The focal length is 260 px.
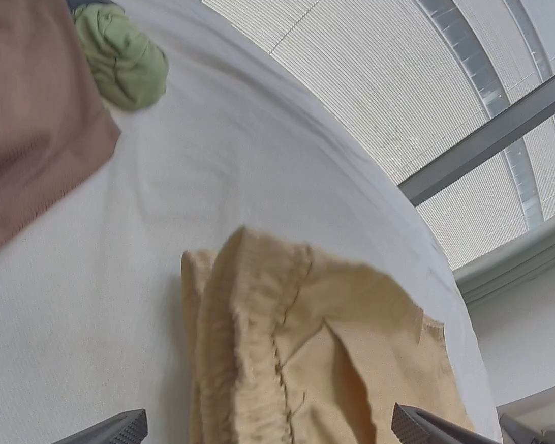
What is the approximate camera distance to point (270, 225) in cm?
24.0

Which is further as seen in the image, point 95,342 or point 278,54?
point 278,54

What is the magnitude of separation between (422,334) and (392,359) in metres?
0.130

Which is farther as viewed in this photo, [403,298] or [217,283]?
[403,298]

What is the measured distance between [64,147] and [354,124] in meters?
1.305

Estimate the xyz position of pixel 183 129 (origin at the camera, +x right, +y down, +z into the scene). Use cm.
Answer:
(-8.6, -8.9, 23.8)

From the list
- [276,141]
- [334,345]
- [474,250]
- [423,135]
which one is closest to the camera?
[334,345]

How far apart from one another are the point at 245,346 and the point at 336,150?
581 mm

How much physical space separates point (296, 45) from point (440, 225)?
121.0 centimetres

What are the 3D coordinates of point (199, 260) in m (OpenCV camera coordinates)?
(-0.040, 0.019, 0.132)

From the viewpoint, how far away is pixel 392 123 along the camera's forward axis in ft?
4.074

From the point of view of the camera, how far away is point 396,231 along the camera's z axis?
61.9 centimetres

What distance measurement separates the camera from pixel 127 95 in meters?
0.198

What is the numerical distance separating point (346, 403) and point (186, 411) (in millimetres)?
79

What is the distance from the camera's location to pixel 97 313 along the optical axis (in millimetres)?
100

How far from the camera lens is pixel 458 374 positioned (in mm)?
422

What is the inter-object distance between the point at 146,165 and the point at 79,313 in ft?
0.389

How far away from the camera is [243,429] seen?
69 mm

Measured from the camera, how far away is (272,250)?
0.332ft

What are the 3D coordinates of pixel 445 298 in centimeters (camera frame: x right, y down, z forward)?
(51.4, 20.9, 69.7)

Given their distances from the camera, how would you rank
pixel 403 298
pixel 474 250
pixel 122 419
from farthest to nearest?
pixel 474 250, pixel 403 298, pixel 122 419

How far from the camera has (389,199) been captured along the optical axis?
80.4 centimetres

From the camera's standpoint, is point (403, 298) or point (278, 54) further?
point (278, 54)
